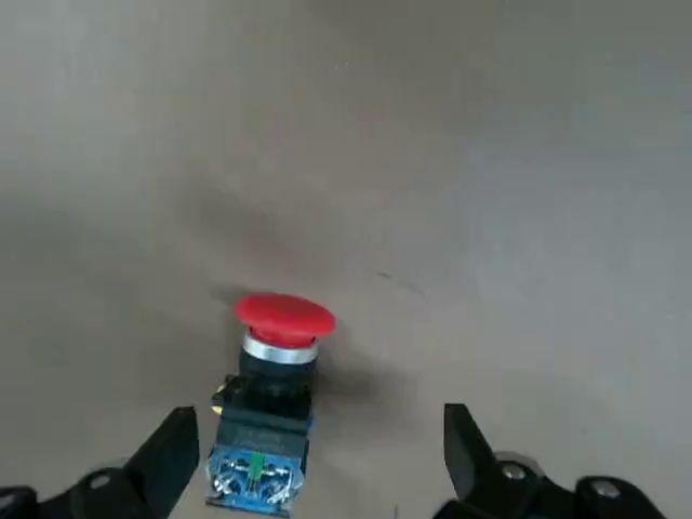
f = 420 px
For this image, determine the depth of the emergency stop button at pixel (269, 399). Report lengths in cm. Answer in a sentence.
Relative to the camera, the emergency stop button at pixel (269, 399) sits at a depth of 15.0cm.

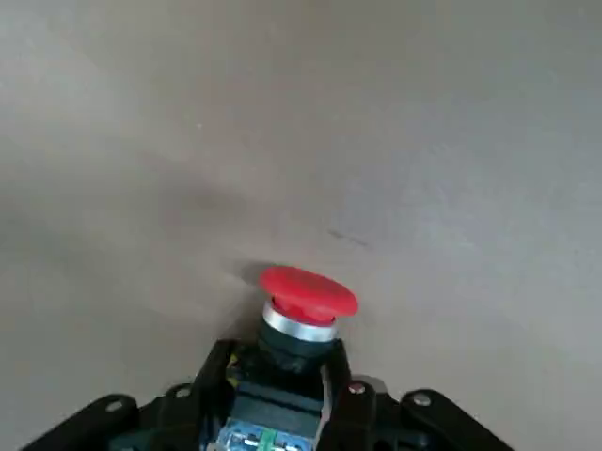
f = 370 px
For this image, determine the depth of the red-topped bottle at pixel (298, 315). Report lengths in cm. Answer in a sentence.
Relative to the camera, the red-topped bottle at pixel (298, 315) sits at a depth of 13.2cm.

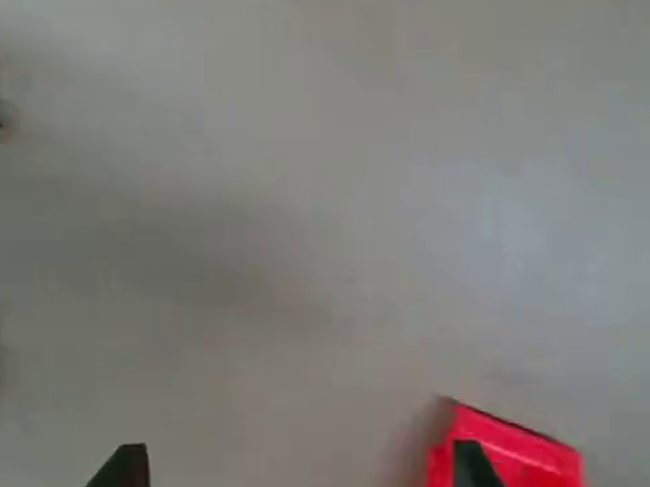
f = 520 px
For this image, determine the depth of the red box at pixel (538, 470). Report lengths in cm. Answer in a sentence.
Relative to the camera, the red box at pixel (538, 470) sits at a depth of 42.4cm.

